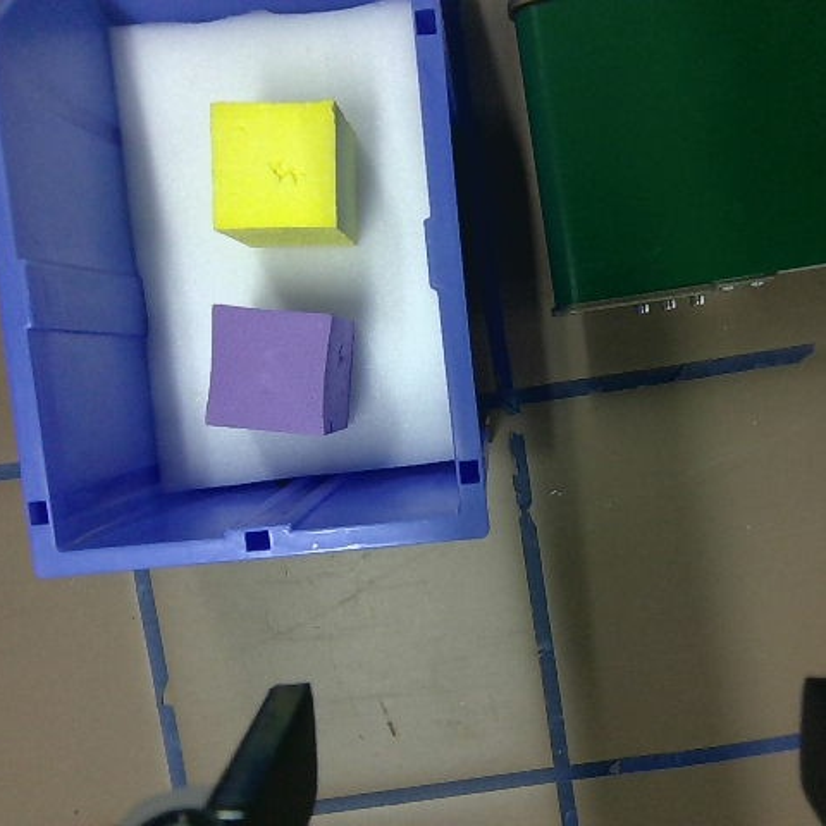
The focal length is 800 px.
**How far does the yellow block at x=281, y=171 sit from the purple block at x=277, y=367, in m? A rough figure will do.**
About 0.09 m

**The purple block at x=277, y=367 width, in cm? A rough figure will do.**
About 7 cm

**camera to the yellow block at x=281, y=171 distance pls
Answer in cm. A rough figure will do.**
About 38 cm

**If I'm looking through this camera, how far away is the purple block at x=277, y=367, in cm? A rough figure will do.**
About 39 cm

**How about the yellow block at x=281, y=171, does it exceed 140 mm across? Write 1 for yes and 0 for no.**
0

